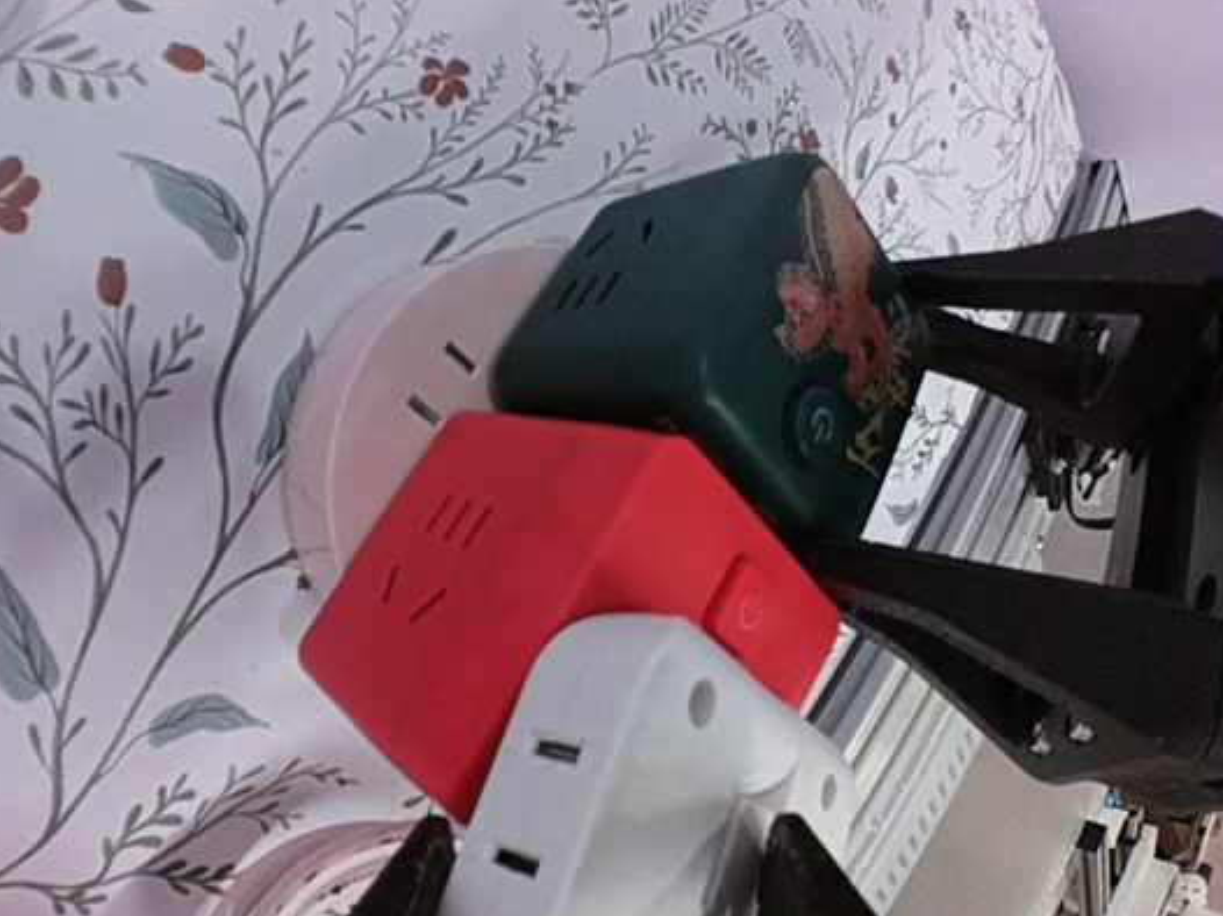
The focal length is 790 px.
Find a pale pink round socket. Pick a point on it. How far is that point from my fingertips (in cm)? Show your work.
Where the fingertips would meet: pixel (608, 856), depth ≈ 9.3 cm
Pale pink round socket: pixel (405, 363), depth ≈ 14.4 cm
Ahead = object depth − fingertip depth = 14.4 − 9.3 = 5.1 cm
Right of the fingertips ≈ -3.8 cm
Down from the fingertips ≈ -6.8 cm
Straight-line distance = √(ahead² + right² + down²) = √(5.1² + (-3.8)² + (-6.8)²) = 9.3 cm
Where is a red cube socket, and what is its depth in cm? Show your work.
Location: (528, 526)
Edge pixels: (402, 768), (719, 477)
Apparent size = √((719 − 402)² + (768 − 477)²) = 430 px
Actual size ≈ 5.8 cm
Distance from the camera = focal length × actual size / apparent size = 790 × 5.8 / 430 = 10.7 cm
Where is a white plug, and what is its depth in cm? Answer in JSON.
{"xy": [647, 770], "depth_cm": 7.7}
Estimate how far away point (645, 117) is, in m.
0.214
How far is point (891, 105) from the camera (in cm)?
29.8
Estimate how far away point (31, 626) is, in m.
0.124
